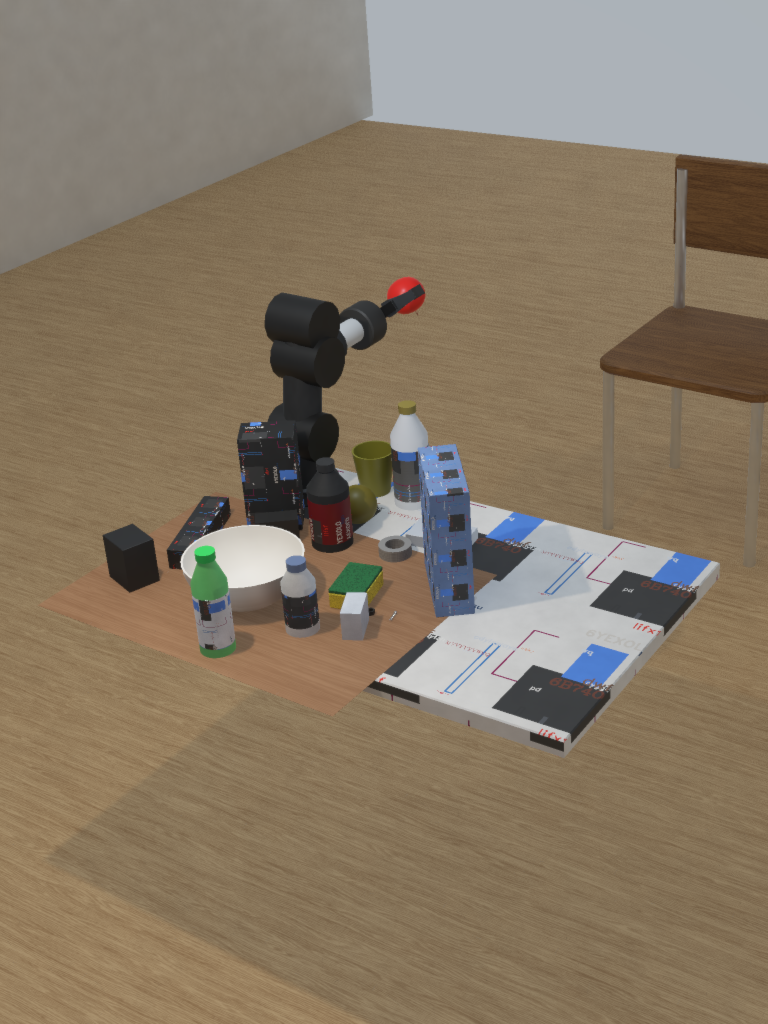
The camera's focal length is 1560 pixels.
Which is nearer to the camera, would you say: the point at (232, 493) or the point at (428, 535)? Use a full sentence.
Measured from the camera, the closer of the point at (232, 493) and the point at (428, 535) is the point at (428, 535).
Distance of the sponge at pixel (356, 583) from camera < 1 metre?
No
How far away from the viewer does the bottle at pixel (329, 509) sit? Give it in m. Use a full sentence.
The camera is separated from the bottle at pixel (329, 509) by 2.53 metres.
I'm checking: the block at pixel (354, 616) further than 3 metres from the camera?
No
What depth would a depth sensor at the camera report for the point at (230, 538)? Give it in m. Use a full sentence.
Judging by eye, the point at (230, 538) is 2.51 metres from the camera.
